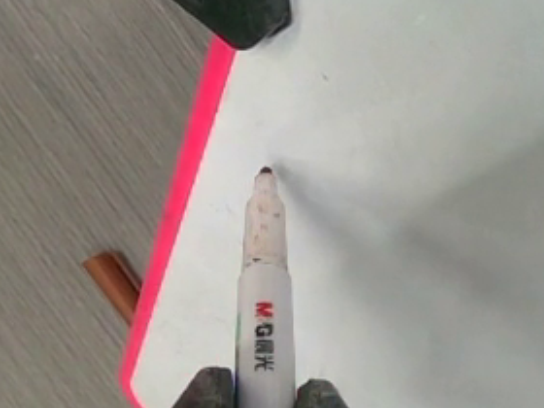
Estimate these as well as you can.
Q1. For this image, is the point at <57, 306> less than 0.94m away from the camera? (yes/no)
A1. yes

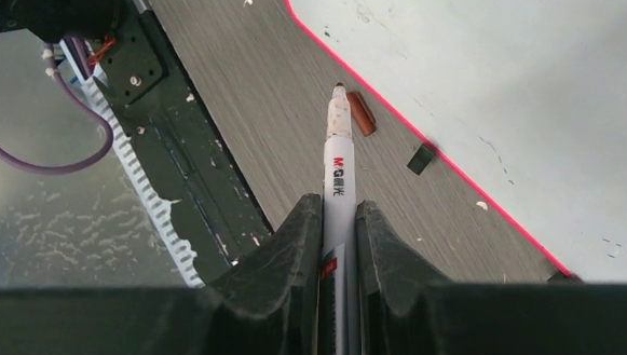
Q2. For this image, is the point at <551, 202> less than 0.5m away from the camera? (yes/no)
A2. yes

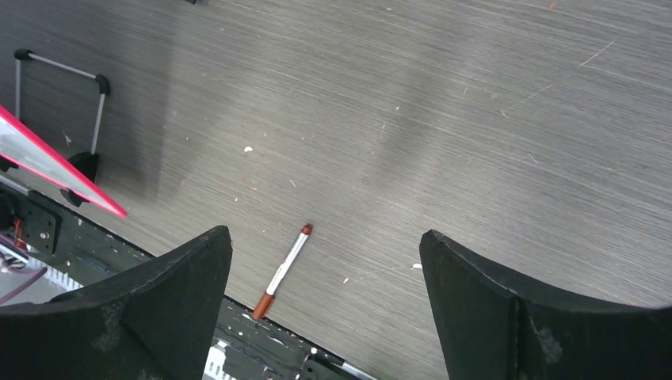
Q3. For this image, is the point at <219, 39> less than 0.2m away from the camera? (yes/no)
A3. no

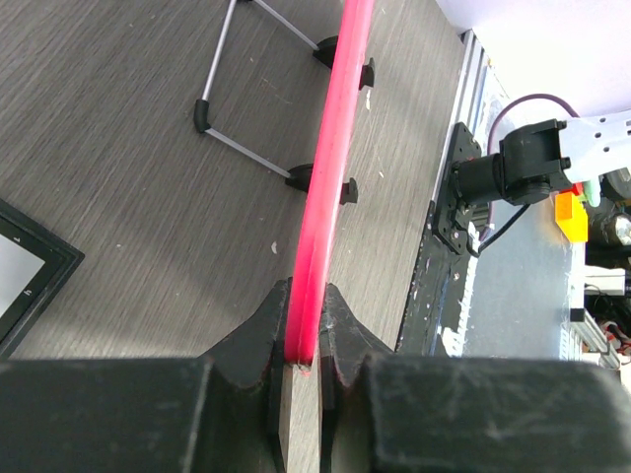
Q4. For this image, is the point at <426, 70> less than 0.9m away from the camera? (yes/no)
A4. yes

